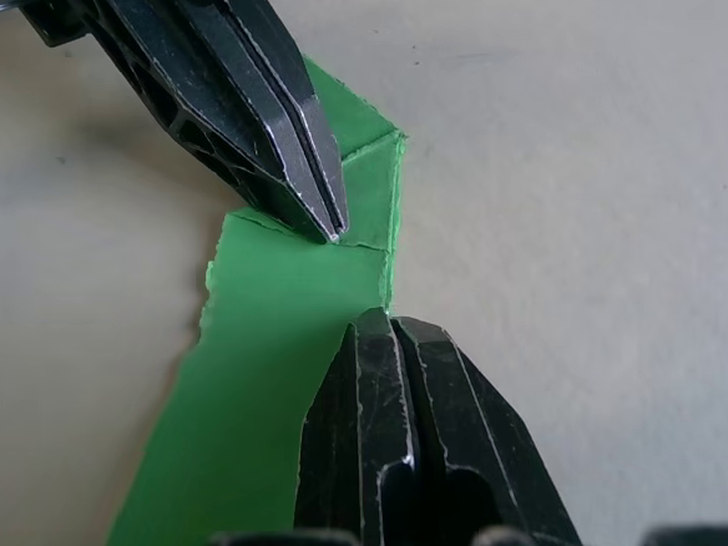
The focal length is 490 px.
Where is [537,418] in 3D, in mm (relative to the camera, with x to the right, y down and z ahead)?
(36, 30, 100)

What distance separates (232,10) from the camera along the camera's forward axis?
0.322ft

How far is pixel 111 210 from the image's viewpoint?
0.374 ft

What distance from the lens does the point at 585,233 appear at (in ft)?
0.41

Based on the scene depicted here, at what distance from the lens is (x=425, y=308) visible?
0.11 m

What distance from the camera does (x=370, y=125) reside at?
0.435 ft

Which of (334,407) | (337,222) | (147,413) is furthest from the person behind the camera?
(337,222)

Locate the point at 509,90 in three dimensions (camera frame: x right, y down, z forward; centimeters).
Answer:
(4.3, -5.5, 14.5)

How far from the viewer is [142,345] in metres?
0.10

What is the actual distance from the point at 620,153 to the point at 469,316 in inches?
2.79

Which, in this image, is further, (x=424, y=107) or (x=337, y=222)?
(x=424, y=107)

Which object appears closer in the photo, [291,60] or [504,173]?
[291,60]

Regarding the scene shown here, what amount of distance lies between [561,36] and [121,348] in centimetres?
15.6

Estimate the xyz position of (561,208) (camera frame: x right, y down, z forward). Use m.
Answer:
(0.052, -0.017, 0.127)

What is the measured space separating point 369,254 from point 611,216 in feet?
0.22

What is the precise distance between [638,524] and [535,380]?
32 millimetres

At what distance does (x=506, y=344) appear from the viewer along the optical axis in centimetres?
10.8

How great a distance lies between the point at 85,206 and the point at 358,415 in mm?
89

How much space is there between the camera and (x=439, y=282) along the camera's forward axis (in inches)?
4.49

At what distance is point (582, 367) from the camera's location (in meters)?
0.11

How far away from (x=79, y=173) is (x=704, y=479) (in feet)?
0.51

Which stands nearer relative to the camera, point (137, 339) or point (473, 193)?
point (137, 339)

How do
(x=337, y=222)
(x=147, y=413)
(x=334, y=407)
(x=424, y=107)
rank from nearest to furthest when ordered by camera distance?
1. (x=334, y=407)
2. (x=147, y=413)
3. (x=337, y=222)
4. (x=424, y=107)
